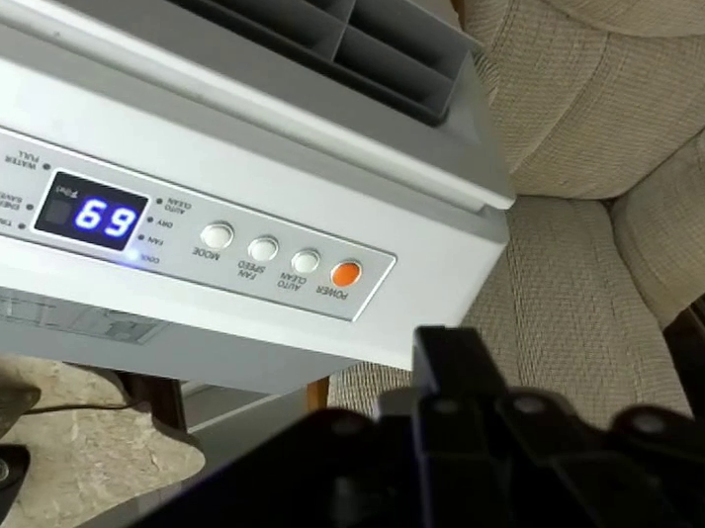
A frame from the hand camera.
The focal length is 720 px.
Q: Along the image's horizontal, which way should someone push the round orange power button at column 348, row 269 to move it toward the display, left or right?
A: left
Q: After swapping the positions of the round orange power button at column 348, row 269 and the display in an editor, which side of the display is the round orange power button at column 348, row 269 on, left or right?
A: left
